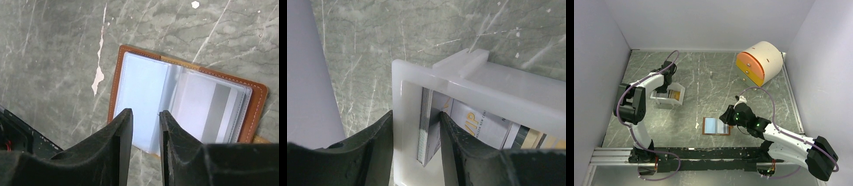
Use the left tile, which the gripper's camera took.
Prompt: How much lateral travel brings the tool tip in line with the card holder at (145, 77)? I need it in mm. Format: JSON Use signs: + is left.
Response: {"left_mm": 6}

Prompt: With 40mm more along my pointing direction, would I still be short of the card holder at (145, 77)? Format: JSON
Response: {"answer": true}

